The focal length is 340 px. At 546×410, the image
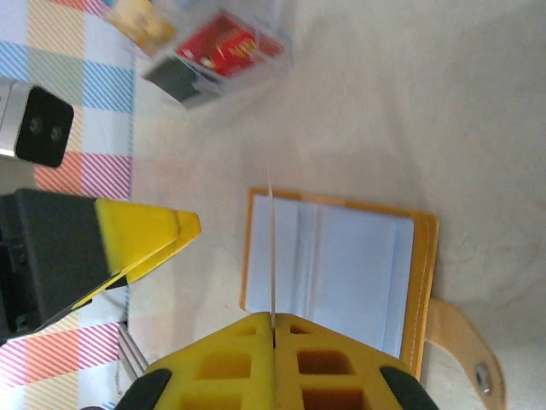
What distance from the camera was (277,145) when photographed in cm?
26.2

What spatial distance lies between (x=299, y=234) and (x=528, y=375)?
13.8 centimetres

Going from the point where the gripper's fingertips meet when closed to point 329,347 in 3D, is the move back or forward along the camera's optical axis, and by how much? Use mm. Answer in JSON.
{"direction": "back", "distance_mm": 22}

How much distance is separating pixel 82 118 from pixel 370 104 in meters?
0.620

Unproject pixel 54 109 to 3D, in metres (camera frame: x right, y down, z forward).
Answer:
(-0.128, -0.058, 0.199)

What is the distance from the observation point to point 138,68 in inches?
23.56

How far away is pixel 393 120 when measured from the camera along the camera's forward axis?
179 mm

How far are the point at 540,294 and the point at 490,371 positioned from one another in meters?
0.039

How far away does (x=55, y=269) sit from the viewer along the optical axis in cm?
14.1

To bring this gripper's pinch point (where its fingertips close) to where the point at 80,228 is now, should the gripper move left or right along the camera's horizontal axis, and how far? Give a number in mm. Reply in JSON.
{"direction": "left", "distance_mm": 82}

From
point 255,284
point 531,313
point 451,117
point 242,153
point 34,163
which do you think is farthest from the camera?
point 242,153

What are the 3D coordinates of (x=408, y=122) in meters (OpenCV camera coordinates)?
(0.072, -0.043, 0.172)

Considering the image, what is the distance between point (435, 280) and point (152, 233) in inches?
5.39

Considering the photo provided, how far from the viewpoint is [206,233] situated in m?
0.364

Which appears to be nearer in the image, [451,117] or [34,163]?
[451,117]

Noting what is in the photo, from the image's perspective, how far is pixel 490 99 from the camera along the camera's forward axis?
0.142 meters

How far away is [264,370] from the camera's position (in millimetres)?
62

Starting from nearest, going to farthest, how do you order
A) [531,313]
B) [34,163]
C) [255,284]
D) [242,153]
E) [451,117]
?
1. [531,313]
2. [451,117]
3. [34,163]
4. [255,284]
5. [242,153]

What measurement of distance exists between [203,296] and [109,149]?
0.446 metres

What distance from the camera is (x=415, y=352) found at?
162 millimetres

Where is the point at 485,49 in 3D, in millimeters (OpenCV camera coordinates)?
(93, -67, 143)

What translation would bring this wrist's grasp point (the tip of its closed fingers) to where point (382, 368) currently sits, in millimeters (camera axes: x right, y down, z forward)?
(20, -5, -31)

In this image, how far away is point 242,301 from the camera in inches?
11.49

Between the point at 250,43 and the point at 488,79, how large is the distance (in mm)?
168

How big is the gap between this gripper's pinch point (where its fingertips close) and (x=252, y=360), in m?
0.025

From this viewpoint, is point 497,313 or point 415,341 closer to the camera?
point 497,313

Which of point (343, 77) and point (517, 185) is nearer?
point (517, 185)
